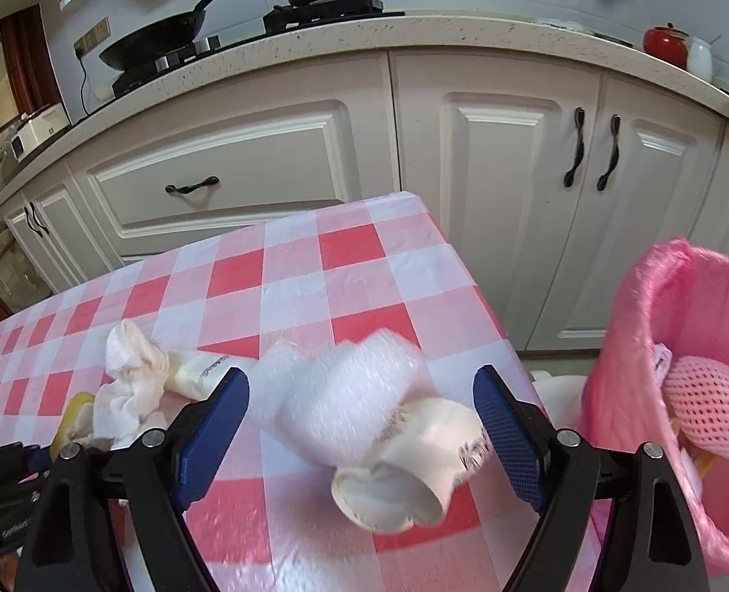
<question>How far does the camera sit from the point at (323, 475)?
Options: 0.263 m | 0.167 m | 0.105 m | 0.067 m</question>
<answer>0.167 m</answer>
<question>For this image, determine the depth of the point at (560, 60).
Options: 0.777 m | 0.462 m | 0.275 m | 0.163 m</question>
<answer>0.275 m</answer>
<question>Is it the case that the point at (178, 37) lies farther from the camera than the point at (400, 449)?
Options: No | Yes</question>
<answer>Yes</answer>
<question>Estimate the distance that separates the point at (400, 449) and the point at (323, 475).
Options: 0.134 m | 0.072 m</question>
<answer>0.072 m</answer>
<question>Tell me the distance from the viewpoint to the point at (117, 417).
Options: 0.219 m | 0.319 m | 0.150 m | 0.103 m</question>
<answer>0.150 m</answer>
<question>Which of the two, the point at (118, 343) or the point at (588, 74), is further from the camera?
Options: the point at (118, 343) | the point at (588, 74)</question>
<answer>the point at (588, 74)</answer>
